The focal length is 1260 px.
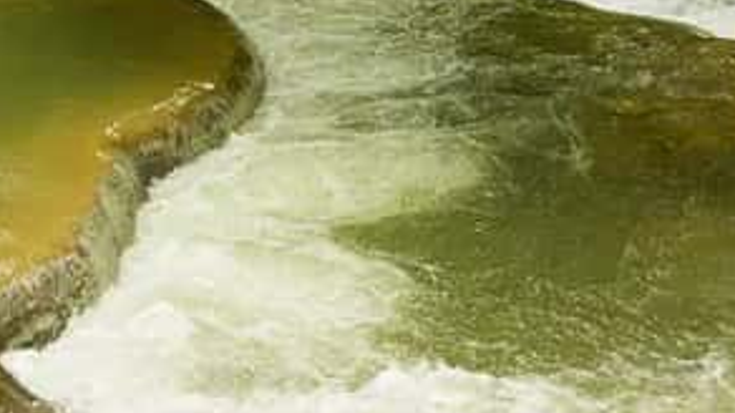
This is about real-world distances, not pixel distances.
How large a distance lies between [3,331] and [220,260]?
95 cm

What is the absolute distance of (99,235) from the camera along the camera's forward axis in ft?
15.1

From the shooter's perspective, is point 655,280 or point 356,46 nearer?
point 655,280

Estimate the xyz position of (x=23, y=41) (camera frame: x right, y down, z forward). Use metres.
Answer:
(-1.66, -0.80, 6.06)

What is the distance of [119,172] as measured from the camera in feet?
16.4

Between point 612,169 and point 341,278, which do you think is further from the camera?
point 612,169

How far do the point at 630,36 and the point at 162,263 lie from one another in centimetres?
340

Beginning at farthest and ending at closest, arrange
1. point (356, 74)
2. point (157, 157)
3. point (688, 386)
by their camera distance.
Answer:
1. point (356, 74)
2. point (157, 157)
3. point (688, 386)

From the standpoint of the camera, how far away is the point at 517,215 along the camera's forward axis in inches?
206

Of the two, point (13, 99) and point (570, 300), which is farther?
point (13, 99)

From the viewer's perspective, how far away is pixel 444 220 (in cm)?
517

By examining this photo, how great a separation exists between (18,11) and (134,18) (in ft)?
2.02

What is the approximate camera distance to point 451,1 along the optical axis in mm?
7686

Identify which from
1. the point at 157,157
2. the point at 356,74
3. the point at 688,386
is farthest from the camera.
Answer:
the point at 356,74

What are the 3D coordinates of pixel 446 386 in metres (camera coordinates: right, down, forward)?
(0.25, 0.57, 4.06)

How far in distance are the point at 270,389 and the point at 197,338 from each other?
388 mm

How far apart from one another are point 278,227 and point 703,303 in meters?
1.64

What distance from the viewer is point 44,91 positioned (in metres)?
5.53

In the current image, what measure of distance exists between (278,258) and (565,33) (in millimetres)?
2974

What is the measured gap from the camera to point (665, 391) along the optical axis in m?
4.10

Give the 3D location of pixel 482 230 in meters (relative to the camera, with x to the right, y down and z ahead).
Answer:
(0.46, 0.09, 5.11)

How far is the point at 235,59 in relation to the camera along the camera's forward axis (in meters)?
6.11

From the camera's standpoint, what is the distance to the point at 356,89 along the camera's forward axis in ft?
21.0
